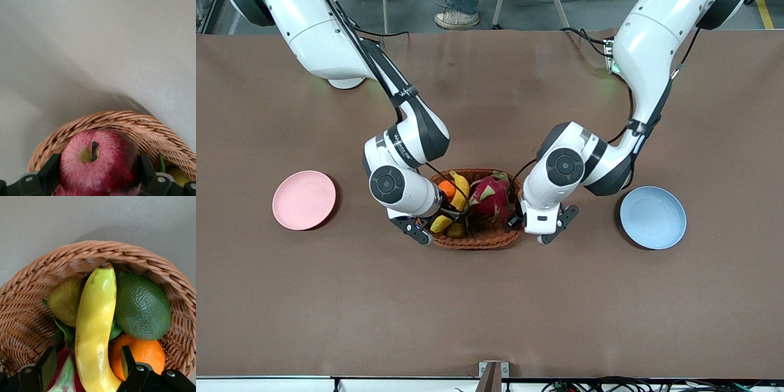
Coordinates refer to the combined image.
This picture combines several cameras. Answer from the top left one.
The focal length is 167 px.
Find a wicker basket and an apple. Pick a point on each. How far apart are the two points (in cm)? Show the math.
Wicker basket: pixel (152, 132), depth ≈ 22.5 cm
Apple: pixel (101, 155), depth ≈ 13.2 cm
Offset across the image ≈ 6.4 cm
Depth offset = 22.5 - 13.2 = 9.3 cm
Total distance = √(offset across the image² + depth offset²) = √(6.4² + 9.3²) = 11.3 cm
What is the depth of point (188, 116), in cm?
29.0
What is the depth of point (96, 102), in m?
0.27
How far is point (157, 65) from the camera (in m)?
0.26
